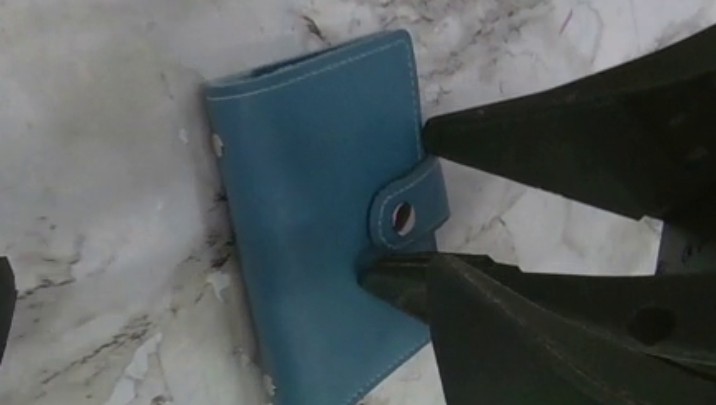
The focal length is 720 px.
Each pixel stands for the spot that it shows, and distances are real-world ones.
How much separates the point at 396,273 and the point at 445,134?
0.157 feet

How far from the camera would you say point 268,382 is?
22.1 centimetres

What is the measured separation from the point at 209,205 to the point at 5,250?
0.06 m

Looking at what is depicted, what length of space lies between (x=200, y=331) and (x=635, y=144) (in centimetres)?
12.9

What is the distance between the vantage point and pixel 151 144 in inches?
7.01

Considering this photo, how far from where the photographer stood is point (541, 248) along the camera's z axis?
1.039 ft

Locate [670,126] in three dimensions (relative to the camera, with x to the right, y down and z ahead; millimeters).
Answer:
(78, -20, 194)

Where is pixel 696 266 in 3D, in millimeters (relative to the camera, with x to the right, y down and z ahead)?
(89, 17, 205)

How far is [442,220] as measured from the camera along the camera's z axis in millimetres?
237

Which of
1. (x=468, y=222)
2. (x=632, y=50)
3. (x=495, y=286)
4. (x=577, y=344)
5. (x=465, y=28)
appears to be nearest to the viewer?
(x=577, y=344)

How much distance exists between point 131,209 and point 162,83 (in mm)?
33

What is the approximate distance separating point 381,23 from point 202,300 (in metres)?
0.10

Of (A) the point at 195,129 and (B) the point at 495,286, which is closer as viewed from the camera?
(B) the point at 495,286

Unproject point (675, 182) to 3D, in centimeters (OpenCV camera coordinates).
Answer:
(8.7, -0.6, 21.4)

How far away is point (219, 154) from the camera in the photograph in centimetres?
18.9

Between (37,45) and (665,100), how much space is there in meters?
0.15

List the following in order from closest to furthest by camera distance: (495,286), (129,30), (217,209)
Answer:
(495,286) → (129,30) → (217,209)

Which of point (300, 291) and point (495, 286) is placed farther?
point (300, 291)

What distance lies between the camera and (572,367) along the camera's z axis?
9.3 cm

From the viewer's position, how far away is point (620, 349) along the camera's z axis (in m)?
0.10

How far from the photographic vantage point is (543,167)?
223 millimetres

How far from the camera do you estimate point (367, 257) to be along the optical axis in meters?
0.22
